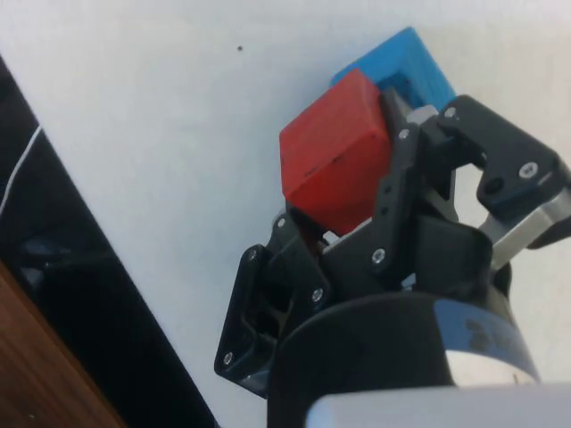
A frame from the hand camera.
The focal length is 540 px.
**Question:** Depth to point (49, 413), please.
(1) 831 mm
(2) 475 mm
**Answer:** 1

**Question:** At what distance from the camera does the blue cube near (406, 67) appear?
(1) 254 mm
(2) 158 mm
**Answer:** 1

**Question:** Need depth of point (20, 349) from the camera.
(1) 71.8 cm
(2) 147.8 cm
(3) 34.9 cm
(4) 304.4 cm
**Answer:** 1

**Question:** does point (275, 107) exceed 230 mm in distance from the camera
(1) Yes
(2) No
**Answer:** 1

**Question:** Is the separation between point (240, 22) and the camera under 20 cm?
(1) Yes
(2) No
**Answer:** 2

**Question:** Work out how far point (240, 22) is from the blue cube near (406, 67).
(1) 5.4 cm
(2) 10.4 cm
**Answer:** 2

